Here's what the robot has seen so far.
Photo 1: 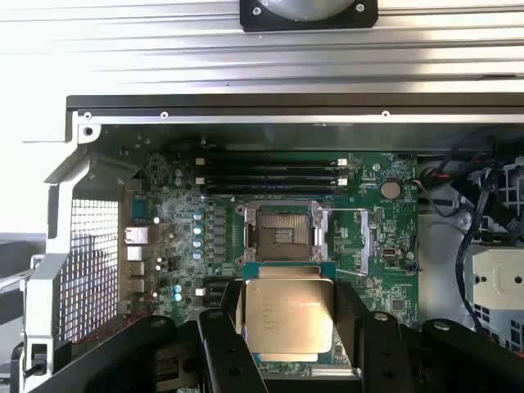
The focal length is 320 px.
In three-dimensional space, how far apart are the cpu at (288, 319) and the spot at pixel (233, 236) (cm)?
roughly 21.6 cm
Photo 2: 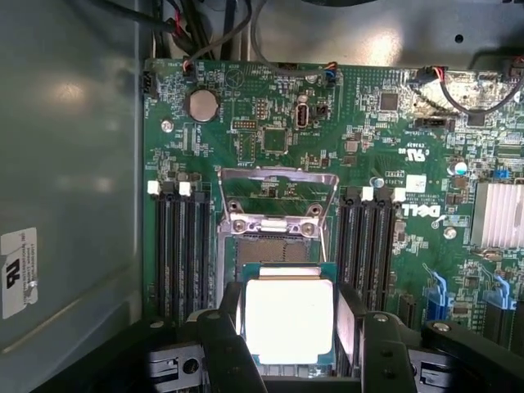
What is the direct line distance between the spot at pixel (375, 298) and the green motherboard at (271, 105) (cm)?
roughly 14.9 cm
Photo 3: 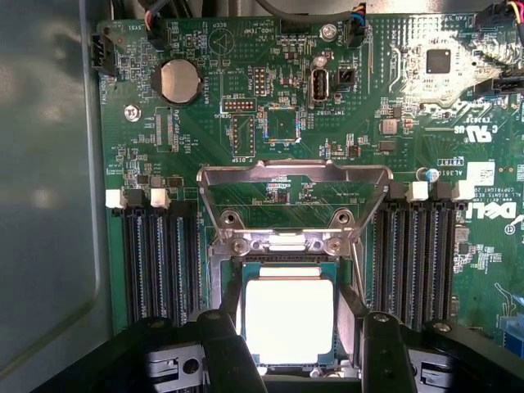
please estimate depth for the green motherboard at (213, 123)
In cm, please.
roughly 15.5 cm
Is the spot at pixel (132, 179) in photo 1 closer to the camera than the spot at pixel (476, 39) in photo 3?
no
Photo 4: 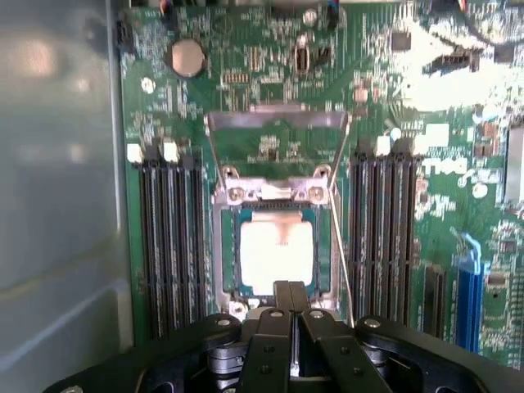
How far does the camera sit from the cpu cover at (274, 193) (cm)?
roughly 18.6 cm
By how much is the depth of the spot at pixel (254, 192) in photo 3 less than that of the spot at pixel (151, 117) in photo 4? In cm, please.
3.2 cm
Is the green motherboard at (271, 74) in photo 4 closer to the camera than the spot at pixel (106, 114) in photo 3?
no
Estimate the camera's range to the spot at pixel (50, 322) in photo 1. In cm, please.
roughly 19.8 cm
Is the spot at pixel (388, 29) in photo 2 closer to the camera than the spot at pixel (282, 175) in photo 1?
yes
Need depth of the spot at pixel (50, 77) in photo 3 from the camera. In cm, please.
roughly 12.5 cm
